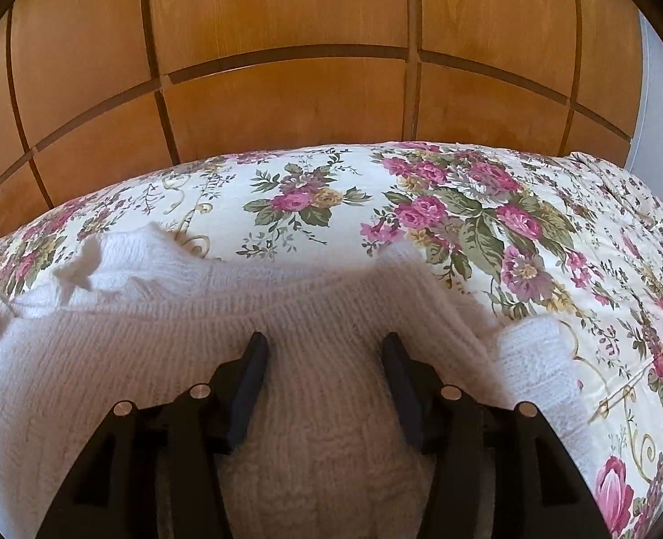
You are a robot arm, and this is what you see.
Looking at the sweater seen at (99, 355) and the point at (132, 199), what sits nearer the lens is the sweater seen at (99, 355).
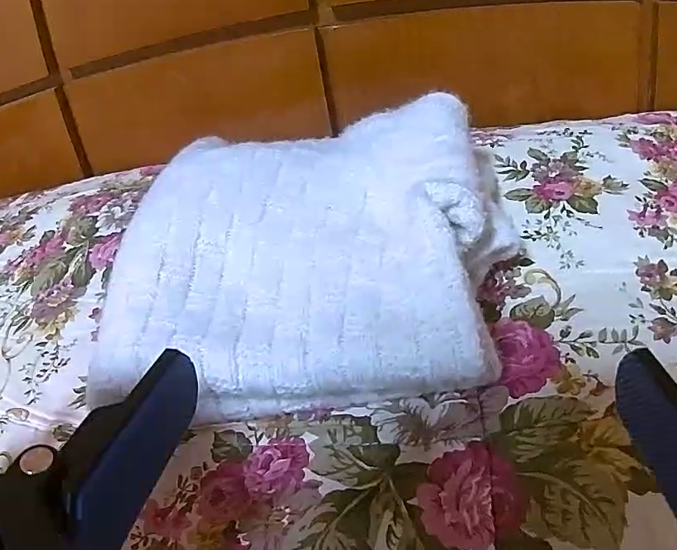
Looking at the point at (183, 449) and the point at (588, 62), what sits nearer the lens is the point at (183, 449).
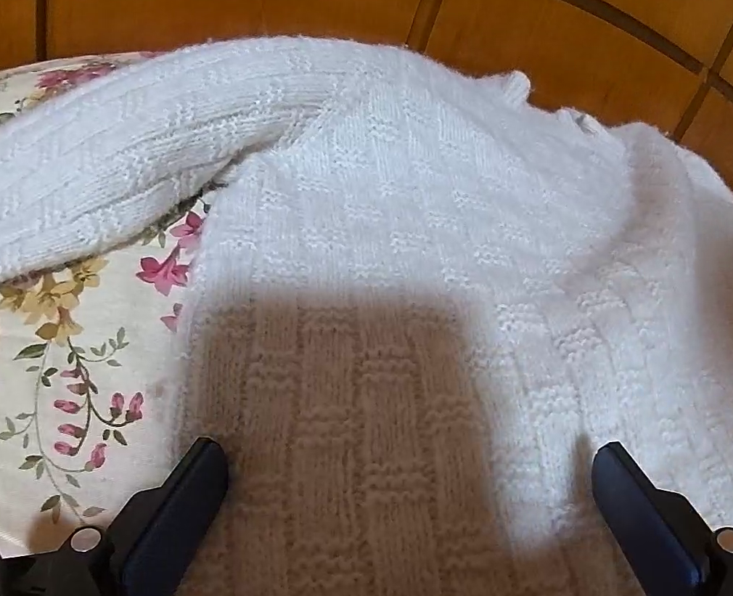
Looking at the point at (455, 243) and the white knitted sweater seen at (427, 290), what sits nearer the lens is the white knitted sweater seen at (427, 290).
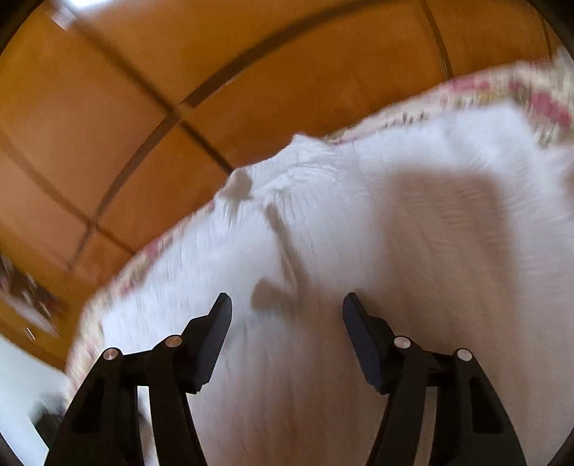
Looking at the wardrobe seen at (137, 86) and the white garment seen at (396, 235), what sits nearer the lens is the white garment.
